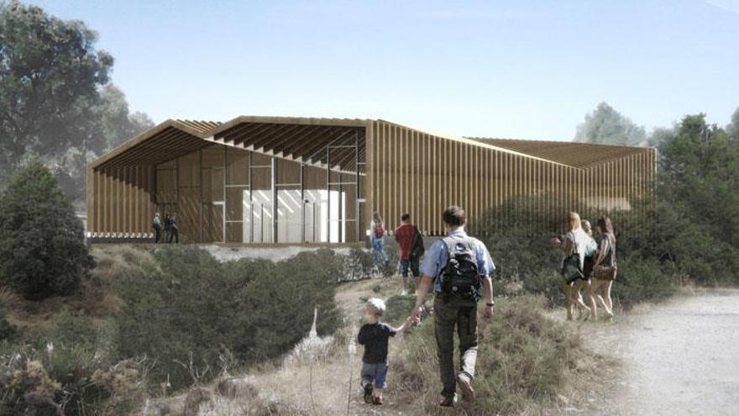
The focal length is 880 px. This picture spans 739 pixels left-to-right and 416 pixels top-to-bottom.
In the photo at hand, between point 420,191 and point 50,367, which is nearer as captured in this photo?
point 50,367

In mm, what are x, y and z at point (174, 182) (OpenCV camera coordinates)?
(-8796, -1135, 39719)

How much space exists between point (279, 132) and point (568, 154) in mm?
14193

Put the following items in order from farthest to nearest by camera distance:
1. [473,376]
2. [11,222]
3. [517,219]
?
[11,222], [517,219], [473,376]

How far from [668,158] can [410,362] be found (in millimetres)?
21135

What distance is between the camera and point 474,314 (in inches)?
310

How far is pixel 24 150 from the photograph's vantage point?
2628 inches

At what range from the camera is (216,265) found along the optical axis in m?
15.8

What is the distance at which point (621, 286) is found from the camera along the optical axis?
1827 centimetres

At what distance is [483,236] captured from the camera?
25344 millimetres

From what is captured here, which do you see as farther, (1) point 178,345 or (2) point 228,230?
(2) point 228,230

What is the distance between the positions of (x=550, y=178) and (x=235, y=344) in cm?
2035

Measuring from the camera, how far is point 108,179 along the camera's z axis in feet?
130

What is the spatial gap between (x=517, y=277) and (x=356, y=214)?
10.6 meters

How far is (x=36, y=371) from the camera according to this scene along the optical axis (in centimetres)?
916

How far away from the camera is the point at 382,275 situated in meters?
25.6

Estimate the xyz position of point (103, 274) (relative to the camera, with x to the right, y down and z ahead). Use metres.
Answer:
(-9.75, 2.43, 32.34)

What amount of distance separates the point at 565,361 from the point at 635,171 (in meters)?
30.2

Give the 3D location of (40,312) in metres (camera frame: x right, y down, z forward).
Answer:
(-10.90, 3.45, 29.22)

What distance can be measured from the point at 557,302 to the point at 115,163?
2621 cm

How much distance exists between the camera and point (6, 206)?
100 feet

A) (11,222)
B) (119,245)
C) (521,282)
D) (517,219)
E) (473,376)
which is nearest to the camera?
(473,376)

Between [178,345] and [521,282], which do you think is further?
[521,282]
